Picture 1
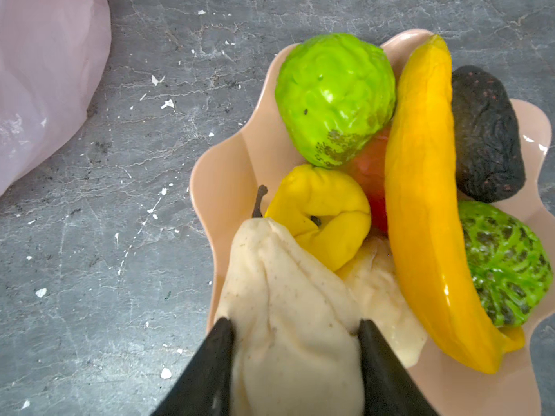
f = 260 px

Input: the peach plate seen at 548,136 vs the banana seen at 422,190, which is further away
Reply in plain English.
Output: In terms of distance to the camera, between the peach plate seen at 548,136 and the banana seen at 422,190 the larger belongs to the peach plate.
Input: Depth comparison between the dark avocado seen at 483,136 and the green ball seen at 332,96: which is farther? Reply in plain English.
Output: Checking the dark avocado seen at 483,136 against the green ball seen at 332,96, the farther from the camera turns out to be the dark avocado.
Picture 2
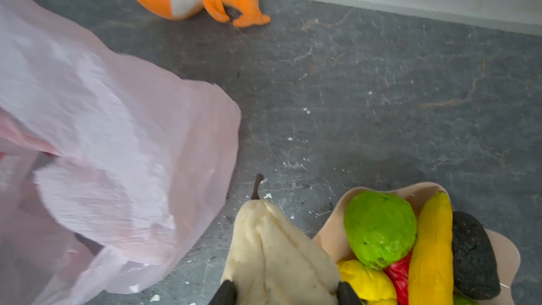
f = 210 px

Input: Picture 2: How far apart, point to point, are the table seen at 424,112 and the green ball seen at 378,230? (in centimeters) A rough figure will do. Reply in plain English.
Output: Measured point to point, the table seen at 424,112 and the green ball seen at 378,230 are 24 centimeters apart.
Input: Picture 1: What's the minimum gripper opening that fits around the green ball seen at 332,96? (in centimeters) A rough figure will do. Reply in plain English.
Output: The green ball seen at 332,96 measures 7 centimeters across.
